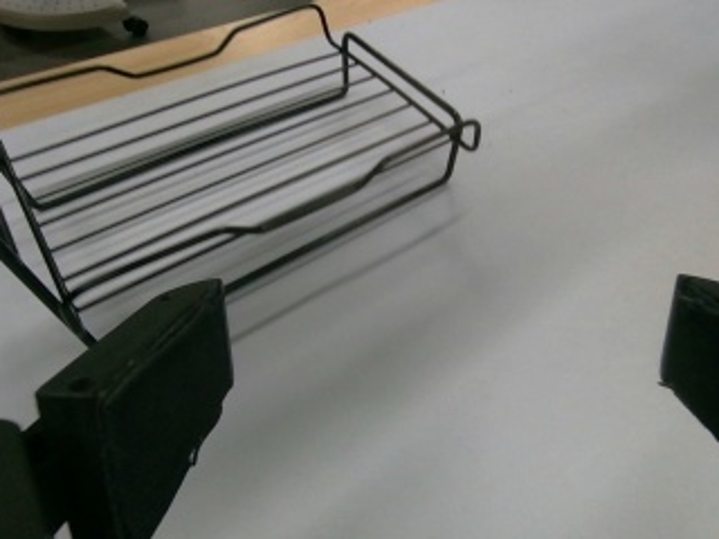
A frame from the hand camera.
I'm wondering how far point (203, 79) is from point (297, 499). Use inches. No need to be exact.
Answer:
11 in.
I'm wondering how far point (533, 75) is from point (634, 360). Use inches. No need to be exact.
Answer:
9 in.
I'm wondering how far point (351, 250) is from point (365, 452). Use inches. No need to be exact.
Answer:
4 in.
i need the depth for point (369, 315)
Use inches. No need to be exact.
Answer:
9 in.
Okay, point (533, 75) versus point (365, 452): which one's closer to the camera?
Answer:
Point (365, 452).
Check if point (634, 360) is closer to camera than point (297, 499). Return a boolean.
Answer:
False
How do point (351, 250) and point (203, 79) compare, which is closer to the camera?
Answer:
Point (351, 250).
